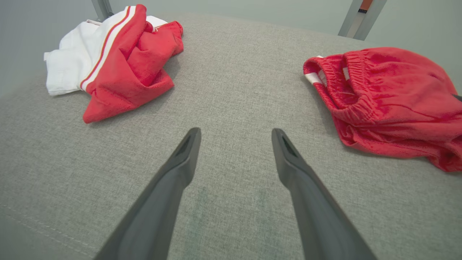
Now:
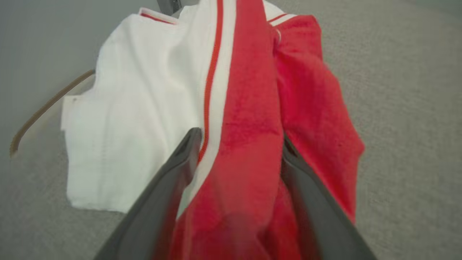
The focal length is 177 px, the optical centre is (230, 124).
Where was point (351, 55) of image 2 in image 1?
[199, 38]
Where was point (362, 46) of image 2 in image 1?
[206, 35]
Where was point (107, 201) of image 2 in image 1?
[66, 86]
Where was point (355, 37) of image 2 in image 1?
[205, 32]
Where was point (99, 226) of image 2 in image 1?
[61, 99]
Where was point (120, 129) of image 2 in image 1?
[74, 59]
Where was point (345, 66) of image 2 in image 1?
[194, 42]
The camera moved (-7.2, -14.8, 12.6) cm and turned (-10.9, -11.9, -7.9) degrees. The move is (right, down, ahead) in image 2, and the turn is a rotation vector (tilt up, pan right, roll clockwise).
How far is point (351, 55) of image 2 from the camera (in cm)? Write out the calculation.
Match in image 1: (199, 38)
Lens distortion: small
Corrected for the turn = (199, 38) rotated by (10.9, 11.9, 7.9) degrees = (251, -9)
Shift in x = 251 − 351 = -100 px
Pixels from centre = 251 − 230 = 21 px
Depth = (focal length × move right − pixels from centre × move ahead) ÷ shift = (177 × (-7.2) − 21 × 12.6) ÷ (-100) = (-1274.4 − 264.6) ÷ (-100) = -1539 ÷ (-100) = 15.4 cm
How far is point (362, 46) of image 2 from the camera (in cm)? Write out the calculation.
Match in image 1: (206, 35)
Lens distortion: small
Corrected for the turn = (206, 35) rotated by (10.9, 11.9, 7.9) degrees = (259, -13)
Shift in x = 259 − 362 = -103 px
Pixels from centre = 259 − 230 = 29 px
Depth = (focal length × move right − pixels from centre × move ahead) ÷ shift = (177 × (-7.2) − 29 × 12.6) ÷ (-103) = (-1274.4 − 365.4) ÷ (-103) = -1639.8 ÷ (-103) = 15.9 cm
